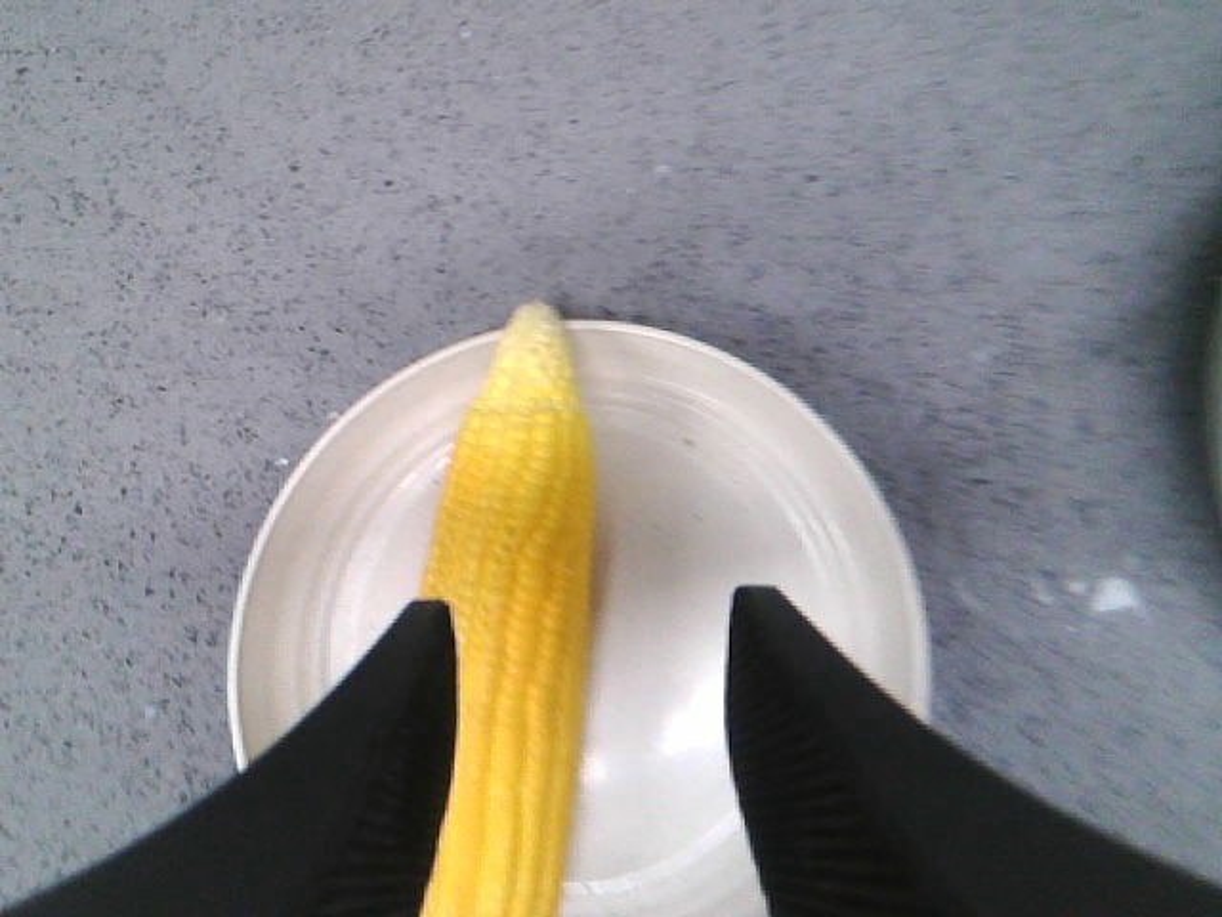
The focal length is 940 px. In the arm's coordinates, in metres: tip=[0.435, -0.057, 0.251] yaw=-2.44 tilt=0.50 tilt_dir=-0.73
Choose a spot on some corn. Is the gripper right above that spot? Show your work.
Corn: pixel (512, 575)
Where the gripper would land: (621, 592)
Offset right in the picture ≈ -0.027 m
Offset up in the picture ≈ 0.006 m
Picture right, in the arm's axes = (cos(yaw), sin(yaw)) = (cos(-2.44), sin(-2.44)) = (-0.764, -0.645)
Picture up, in the arm's axes = (-sin(yaw), cos(yaw)) = (0.645, -0.764)
Move = offset right × picture right + offset up × picture up = -0.027 × (-0.764, -0.645) + 0.006 × (0.645, -0.764) = (0.024, 0.013) m
New position = tip + move = (0.435, -0.057) + (0.024, 0.013) = (0.459, -0.044) m
Distance to move = √(0.024² + 0.013²) = 0.027 m
Lined up (within 0.02 m)? 0.027 ≥ 0.02, so no
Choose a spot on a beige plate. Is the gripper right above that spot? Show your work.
Beige plate: pixel (762, 478)
Where the gripper would land: (621, 592)
Offset right in the picture ≈ 0.042 m
Offset up in the picture ≈ 0.034 m
Picture right, in the arm's axes = (cos(yaw), sin(yaw)) = (cos(-2.44), sin(-2.44)) = (-0.764, -0.645)
Picture up, in the arm's axes = (-sin(yaw), cos(yaw)) = (0.645, -0.764)
Move = offset right × picture right + offset up × picture up = 0.042 × (-0.764, -0.645) + 0.034 × (0.645, -0.764) = (-0.010, -0.053) m
New position = tip + move = (0.435, -0.057) + (-0.010, -0.053) = (0.425, -0.110) m
Distance to move = √((-0.010)² + (-0.053)²) = 0.054 m
Lined up (within 0.02 m)? 0.054 ≥ 0.02, so no
